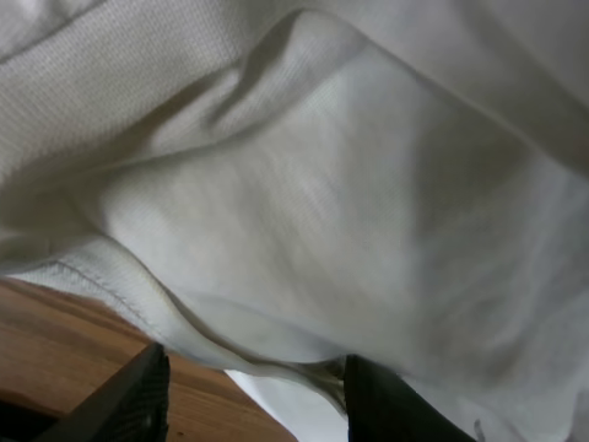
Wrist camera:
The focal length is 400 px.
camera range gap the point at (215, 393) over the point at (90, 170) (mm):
154
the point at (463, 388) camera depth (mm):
85
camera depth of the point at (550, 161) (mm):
68
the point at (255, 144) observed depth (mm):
65
